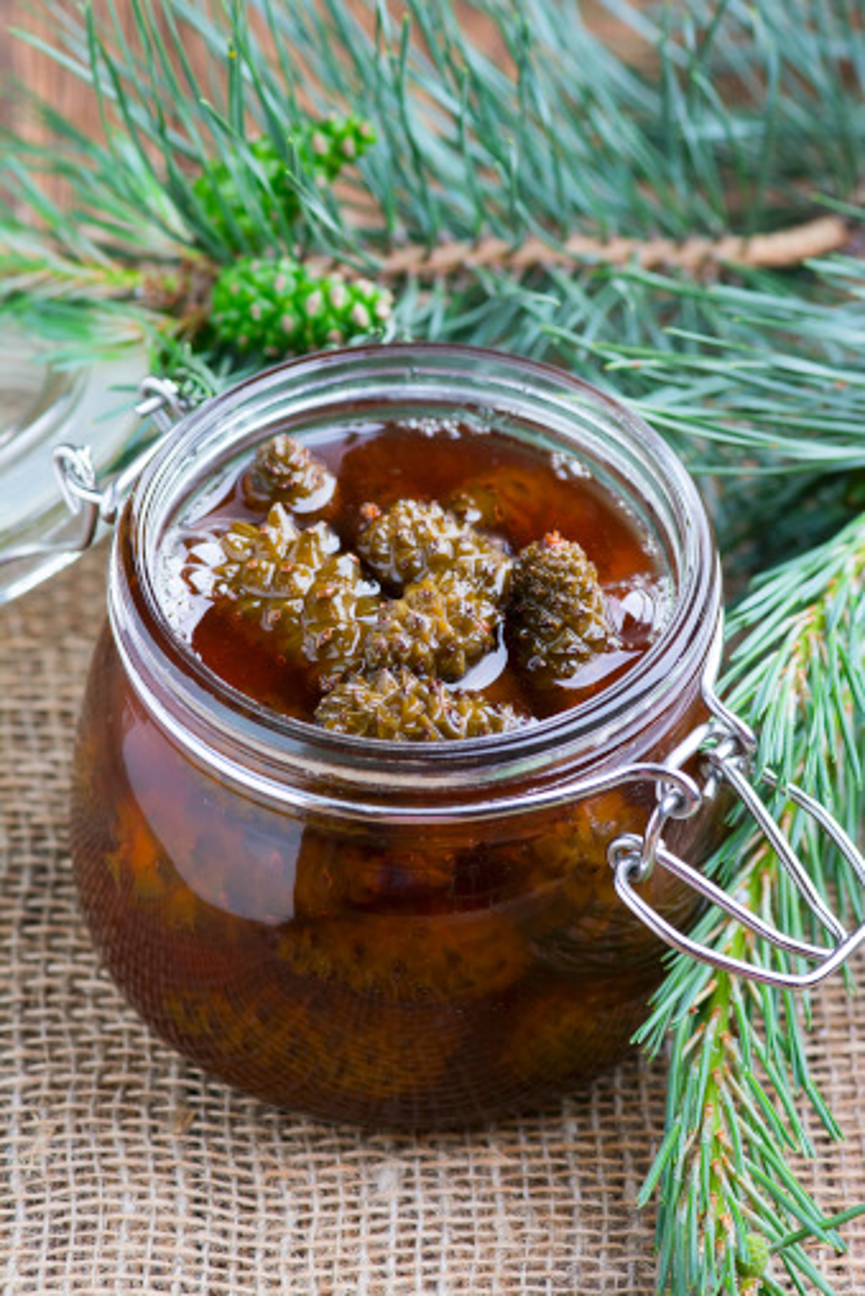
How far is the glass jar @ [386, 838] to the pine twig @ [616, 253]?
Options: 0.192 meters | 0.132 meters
0.192 meters
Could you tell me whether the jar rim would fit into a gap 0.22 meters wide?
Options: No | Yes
Yes
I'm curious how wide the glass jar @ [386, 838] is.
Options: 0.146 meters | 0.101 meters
0.101 meters
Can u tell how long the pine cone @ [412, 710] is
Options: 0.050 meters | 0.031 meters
0.031 meters
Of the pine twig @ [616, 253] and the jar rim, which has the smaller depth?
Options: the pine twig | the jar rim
the jar rim
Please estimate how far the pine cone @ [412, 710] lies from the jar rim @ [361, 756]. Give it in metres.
0.012 meters.
